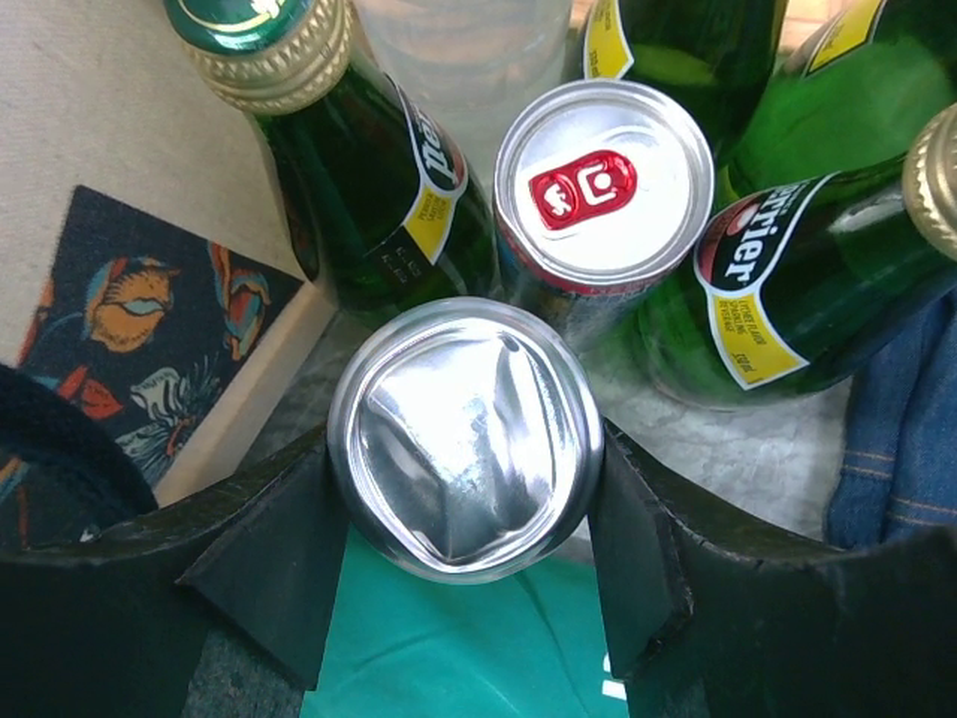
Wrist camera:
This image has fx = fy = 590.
<question>Is the green bottle near (805,275) closer to the image's right edge than to its left edge?
(A) no
(B) yes</question>
<answer>(B)</answer>
<question>If the green bottle near (805,275) had to be moved to sit on the centre marker, should it go left or right?
(A) left
(B) right</question>
<answer>(A)</answer>
